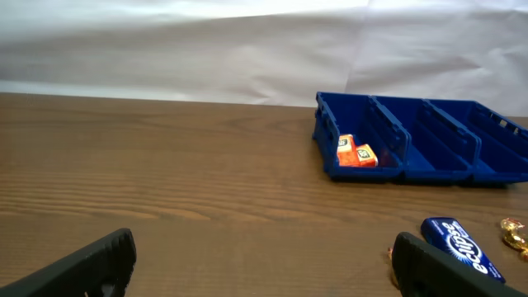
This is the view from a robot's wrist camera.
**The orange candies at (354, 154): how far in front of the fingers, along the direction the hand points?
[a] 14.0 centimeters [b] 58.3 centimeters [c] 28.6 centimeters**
c

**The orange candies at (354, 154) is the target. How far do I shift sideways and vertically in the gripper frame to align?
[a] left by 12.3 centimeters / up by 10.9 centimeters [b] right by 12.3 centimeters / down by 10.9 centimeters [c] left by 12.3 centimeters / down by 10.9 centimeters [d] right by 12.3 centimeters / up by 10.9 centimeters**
b

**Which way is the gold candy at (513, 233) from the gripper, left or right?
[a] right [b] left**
a

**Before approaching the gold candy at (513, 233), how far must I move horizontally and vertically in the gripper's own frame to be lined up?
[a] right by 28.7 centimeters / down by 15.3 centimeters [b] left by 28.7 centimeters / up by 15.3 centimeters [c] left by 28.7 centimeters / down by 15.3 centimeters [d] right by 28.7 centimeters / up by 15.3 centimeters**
a

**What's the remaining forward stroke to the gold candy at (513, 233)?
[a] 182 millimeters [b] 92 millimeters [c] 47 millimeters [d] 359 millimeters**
a

